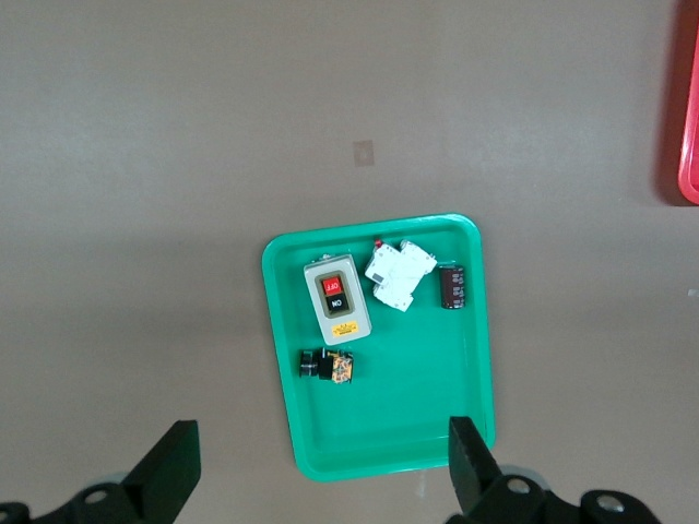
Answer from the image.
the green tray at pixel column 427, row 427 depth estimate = 58 cm
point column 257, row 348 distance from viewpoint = 55 cm
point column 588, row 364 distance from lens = 57 cm
